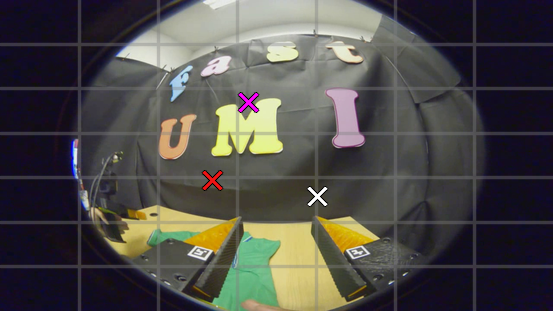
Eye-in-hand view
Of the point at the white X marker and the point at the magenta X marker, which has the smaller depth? the point at the white X marker
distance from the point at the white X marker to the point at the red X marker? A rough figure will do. approximately 49 cm
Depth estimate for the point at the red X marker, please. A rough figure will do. approximately 60 cm
